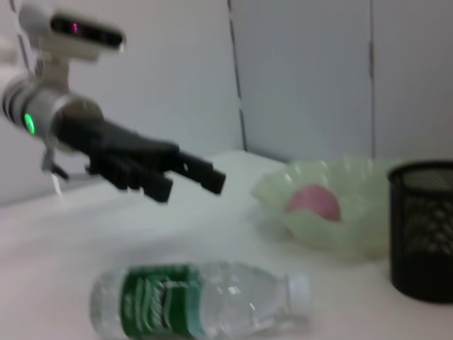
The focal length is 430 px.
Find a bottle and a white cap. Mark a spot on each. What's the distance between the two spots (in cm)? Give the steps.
Bottle: pixel (216, 300), depth: about 33.6 cm
White cap: pixel (299, 292), depth: about 34.1 cm
Offset in the image plane: about 6.6 cm
Depth offset = 34.1 - 33.6 = 0.5 cm
Straight-line distance = sqrt(offset in the image plane^2 + depth offset^2) = sqrt(6.6^2 + 0.5^2) = 6.6 cm
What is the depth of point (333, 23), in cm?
61.7
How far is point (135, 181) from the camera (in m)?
0.359
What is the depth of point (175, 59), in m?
0.855
